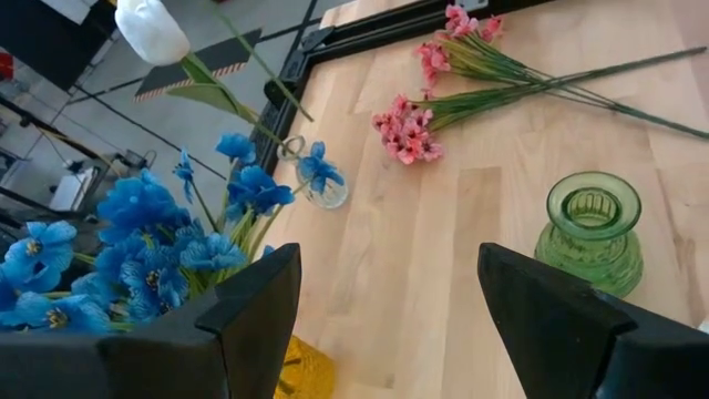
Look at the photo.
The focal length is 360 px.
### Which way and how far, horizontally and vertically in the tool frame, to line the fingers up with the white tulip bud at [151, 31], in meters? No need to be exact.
left: 0.14, up: 0.08

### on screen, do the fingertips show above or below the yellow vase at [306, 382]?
above

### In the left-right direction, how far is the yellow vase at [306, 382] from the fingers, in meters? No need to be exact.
left: 0.06

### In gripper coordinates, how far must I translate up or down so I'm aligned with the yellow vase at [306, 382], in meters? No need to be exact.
down: 0.21

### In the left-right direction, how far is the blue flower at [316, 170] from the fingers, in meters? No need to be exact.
left: 0.04

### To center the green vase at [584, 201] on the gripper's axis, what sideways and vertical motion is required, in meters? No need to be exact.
right: 0.14, down: 0.02

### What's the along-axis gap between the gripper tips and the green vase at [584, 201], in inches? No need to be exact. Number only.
5

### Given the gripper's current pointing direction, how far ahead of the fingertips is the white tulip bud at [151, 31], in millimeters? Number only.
150

